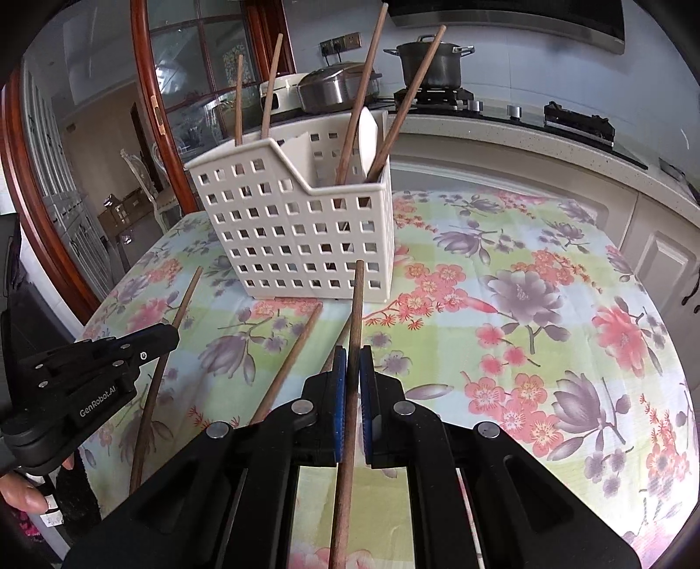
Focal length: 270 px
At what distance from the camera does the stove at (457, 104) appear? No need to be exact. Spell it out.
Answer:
Six hundred sixteen millimetres.
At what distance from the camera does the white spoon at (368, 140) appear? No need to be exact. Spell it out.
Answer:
One hundred eighty-one millimetres.
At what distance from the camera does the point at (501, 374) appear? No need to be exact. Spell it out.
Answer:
One hundred sixty-five millimetres.
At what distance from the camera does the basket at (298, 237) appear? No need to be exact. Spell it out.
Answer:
One hundred ninety-seven millimetres.
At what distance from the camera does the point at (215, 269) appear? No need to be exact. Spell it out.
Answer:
Three hundred twenty-two millimetres.
